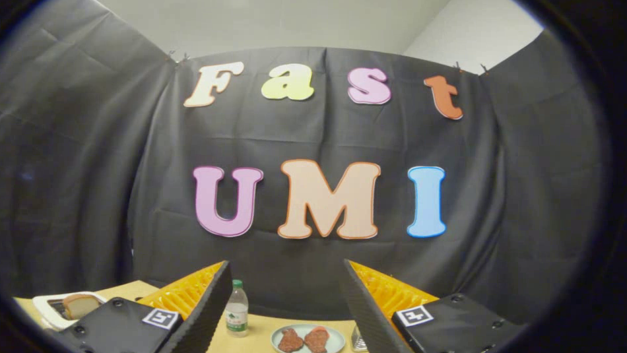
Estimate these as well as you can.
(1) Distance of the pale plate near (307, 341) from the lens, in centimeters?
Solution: 42.1 cm.
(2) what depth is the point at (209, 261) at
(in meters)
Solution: 0.706 m.
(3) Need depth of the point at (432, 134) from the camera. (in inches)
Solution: 31.5 in.
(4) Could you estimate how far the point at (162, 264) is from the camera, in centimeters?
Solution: 68.4 cm.
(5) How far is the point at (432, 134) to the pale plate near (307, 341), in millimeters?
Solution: 952 mm.
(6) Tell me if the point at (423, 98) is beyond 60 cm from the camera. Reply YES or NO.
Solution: YES.
